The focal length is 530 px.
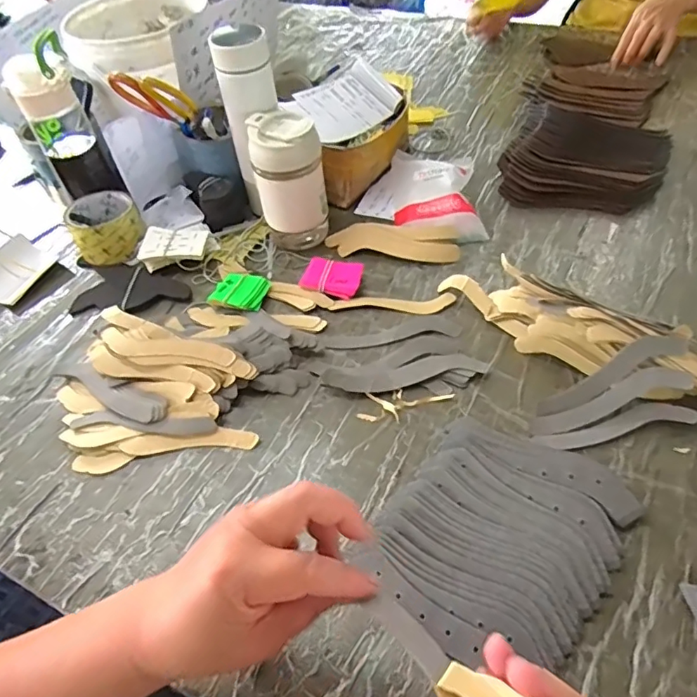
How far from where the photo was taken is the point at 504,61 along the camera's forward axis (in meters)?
0.960

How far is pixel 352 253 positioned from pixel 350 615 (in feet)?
1.394

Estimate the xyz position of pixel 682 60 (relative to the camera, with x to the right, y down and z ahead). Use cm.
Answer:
(58.0, -50.0, 91.6)

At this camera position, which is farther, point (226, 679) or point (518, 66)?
point (518, 66)

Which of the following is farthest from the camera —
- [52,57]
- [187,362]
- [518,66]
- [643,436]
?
[518,66]

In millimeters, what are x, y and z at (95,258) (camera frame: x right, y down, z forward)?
(-327, -117, 684)

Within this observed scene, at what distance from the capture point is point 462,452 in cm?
47.3

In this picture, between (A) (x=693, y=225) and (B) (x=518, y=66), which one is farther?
(B) (x=518, y=66)

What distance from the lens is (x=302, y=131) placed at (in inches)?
22.83

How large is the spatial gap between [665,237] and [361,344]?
406 mm

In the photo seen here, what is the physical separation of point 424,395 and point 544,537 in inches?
6.71

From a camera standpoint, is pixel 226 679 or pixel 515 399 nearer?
pixel 226 679

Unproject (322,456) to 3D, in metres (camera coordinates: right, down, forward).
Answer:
(-0.024, 0.102, 0.498)

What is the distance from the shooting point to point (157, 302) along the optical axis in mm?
651

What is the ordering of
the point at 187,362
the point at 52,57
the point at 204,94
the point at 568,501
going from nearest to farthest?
the point at 568,501 < the point at 187,362 < the point at 52,57 < the point at 204,94

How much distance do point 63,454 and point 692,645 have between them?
553mm

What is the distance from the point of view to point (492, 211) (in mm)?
708

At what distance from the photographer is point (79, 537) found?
0.464 meters

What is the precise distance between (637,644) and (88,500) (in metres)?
0.465

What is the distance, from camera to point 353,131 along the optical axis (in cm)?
73.7

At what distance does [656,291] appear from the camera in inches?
23.60

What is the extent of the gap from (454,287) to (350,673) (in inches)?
15.82

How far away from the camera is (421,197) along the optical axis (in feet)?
2.270
